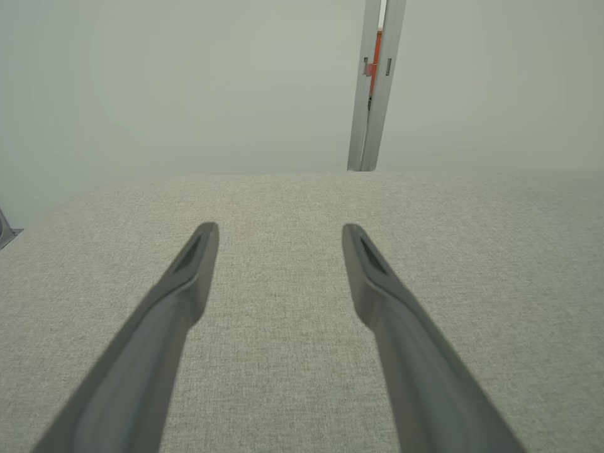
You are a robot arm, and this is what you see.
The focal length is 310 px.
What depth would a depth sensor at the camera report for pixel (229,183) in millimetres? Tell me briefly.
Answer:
It's 441 mm away.
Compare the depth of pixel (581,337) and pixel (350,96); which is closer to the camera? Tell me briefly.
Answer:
Looks like pixel (581,337).
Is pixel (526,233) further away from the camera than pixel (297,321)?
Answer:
Yes.
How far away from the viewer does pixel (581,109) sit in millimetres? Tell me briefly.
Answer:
Pixel (581,109) sits about 765 mm away.
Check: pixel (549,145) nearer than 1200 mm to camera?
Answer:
Yes.
